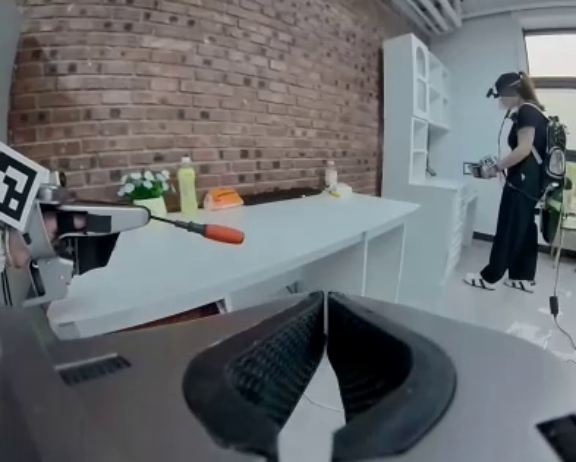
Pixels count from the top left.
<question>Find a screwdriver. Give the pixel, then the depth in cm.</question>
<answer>x=216, y=235, 33.4 centimetres</answer>
